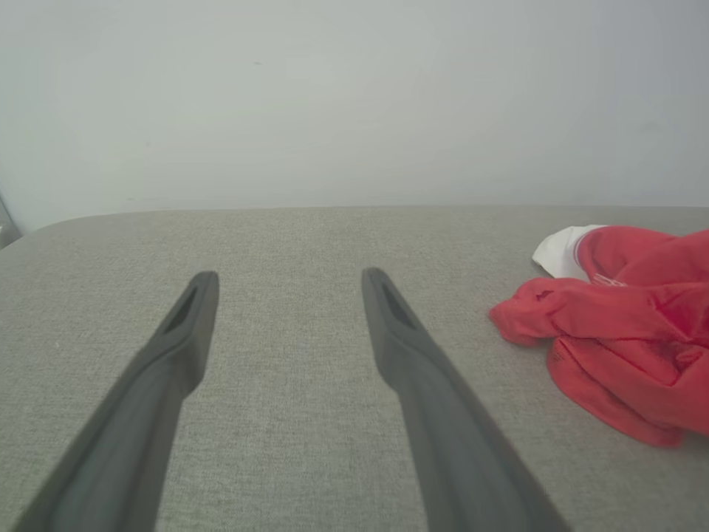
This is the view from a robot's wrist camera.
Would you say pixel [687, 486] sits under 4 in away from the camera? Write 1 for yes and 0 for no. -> 0
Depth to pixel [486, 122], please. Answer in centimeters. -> approx. 63.0 cm
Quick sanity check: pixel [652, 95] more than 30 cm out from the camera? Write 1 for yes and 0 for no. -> 1
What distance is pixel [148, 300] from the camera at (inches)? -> approx. 11.3 in
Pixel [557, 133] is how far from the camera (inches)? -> approx. 25.5 in
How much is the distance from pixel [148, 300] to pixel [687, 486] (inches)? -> approx. 14.5 in
